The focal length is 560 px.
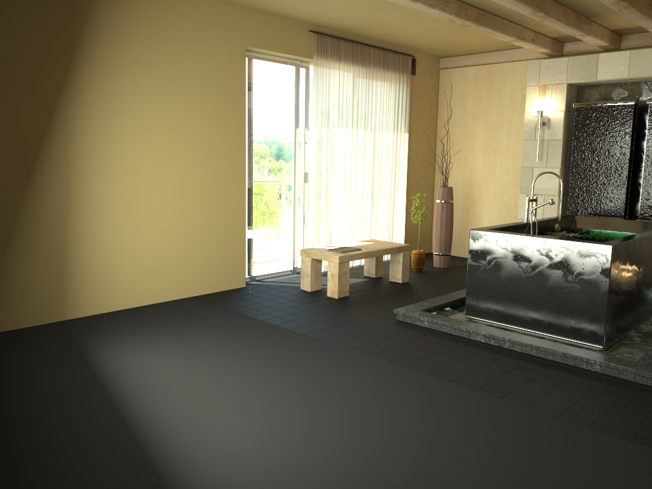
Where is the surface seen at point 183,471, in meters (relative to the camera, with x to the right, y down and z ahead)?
(-0.58, 0.97, 2.31)

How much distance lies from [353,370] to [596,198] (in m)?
3.99

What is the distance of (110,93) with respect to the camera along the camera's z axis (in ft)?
14.6

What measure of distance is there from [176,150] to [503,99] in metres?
4.23

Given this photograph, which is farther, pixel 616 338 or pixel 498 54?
pixel 498 54

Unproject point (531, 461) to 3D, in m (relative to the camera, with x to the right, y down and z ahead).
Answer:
(0.89, 0.98, 2.44)

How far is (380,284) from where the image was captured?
19.2 feet

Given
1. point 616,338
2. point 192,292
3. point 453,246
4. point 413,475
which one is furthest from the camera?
point 453,246

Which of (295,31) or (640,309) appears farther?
(295,31)

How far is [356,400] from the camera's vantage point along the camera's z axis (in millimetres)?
3025

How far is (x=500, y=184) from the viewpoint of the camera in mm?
7159

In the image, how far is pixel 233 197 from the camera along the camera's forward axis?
213 inches

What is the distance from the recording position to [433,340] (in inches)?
160

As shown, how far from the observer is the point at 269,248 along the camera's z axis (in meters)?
6.02

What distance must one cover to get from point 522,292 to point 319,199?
2.63 m

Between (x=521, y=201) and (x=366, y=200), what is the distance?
1818mm

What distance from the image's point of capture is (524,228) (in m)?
4.99

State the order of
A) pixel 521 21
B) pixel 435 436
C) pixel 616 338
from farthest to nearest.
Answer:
pixel 521 21, pixel 616 338, pixel 435 436

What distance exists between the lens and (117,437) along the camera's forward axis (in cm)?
259

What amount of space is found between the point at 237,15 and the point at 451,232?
11.3 ft

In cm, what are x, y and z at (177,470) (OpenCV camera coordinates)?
(-61, 96, 232)

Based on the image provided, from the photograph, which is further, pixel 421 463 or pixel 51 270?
pixel 51 270

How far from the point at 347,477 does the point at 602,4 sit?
182 inches
